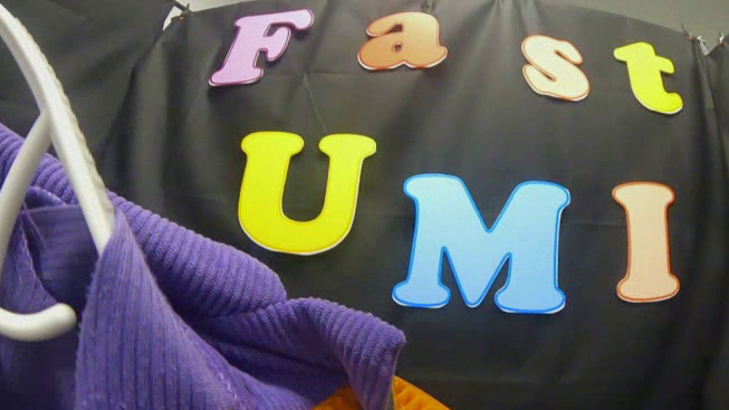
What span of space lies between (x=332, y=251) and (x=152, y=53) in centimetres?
100.5

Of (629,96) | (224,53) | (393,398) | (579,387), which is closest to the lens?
(393,398)

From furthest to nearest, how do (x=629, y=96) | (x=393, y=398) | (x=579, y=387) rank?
1. (x=629, y=96)
2. (x=579, y=387)
3. (x=393, y=398)

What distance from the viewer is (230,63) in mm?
938

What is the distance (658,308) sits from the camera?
1.848 ft

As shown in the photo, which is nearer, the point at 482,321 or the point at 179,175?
the point at 482,321

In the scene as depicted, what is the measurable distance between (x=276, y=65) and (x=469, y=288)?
0.821 m

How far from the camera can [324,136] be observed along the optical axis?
84.5 cm

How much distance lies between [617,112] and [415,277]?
2.232 ft

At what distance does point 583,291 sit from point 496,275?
19.6 cm

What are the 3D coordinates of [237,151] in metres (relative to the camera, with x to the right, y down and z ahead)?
(-0.326, -0.156, 0.869)

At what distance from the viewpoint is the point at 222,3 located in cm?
161.3

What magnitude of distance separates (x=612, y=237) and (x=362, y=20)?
91.8cm

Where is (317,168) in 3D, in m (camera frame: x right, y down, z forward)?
(-0.108, -0.096, 0.819)

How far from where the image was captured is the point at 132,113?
91.7cm

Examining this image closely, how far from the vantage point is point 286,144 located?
2.796ft

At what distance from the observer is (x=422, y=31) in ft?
2.839

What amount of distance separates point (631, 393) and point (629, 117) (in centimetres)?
75.6

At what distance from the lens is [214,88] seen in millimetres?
935

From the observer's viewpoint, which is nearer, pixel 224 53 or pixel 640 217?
pixel 640 217

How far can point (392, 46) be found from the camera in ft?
2.864

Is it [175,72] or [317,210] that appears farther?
[175,72]

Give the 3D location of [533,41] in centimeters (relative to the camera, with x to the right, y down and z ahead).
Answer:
(44.7, -50.1, 79.6)
